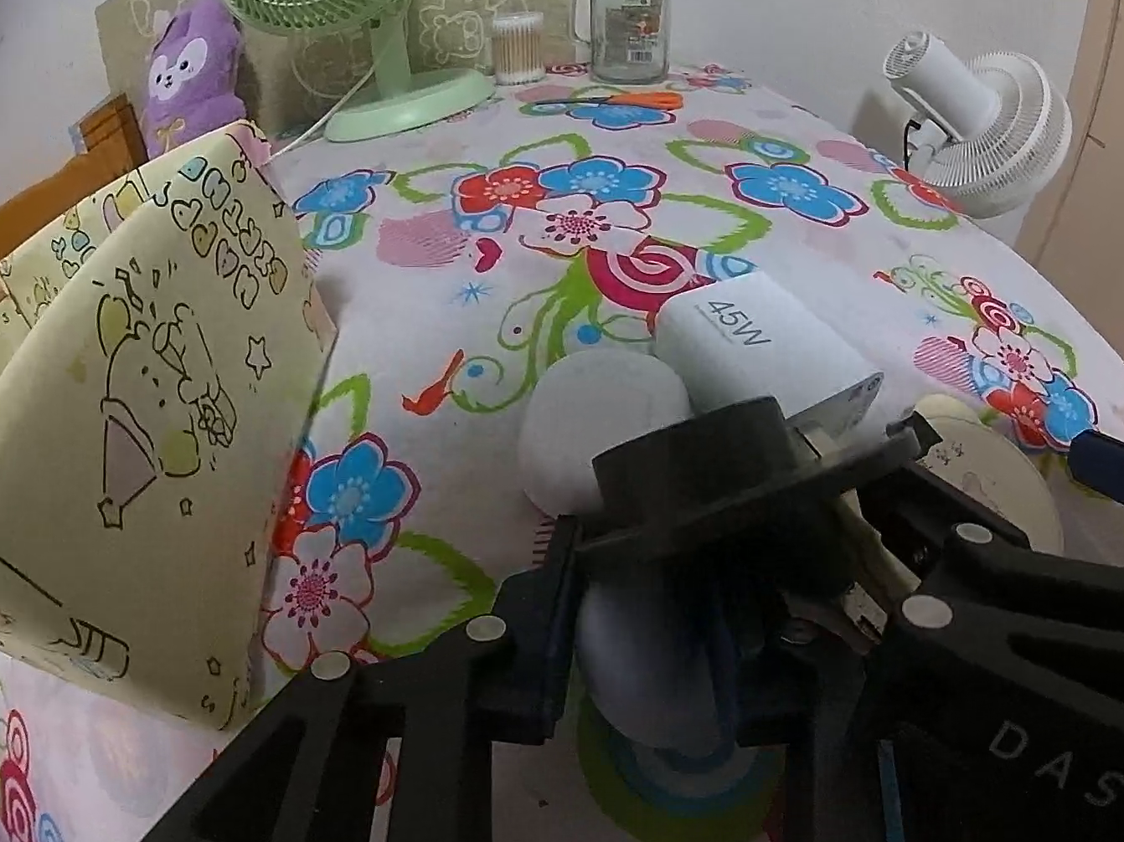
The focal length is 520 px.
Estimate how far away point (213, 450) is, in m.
0.10
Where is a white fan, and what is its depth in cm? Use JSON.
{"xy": [988, 133], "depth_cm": 49.8}
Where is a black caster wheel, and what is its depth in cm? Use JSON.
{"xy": [695, 485], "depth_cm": 9.2}
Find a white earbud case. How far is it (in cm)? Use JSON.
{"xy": [603, 418], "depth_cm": 13.1}
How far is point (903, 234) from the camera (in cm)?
24.1
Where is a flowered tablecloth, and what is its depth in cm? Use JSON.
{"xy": [595, 217], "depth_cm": 23.9}
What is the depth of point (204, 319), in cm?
9.5
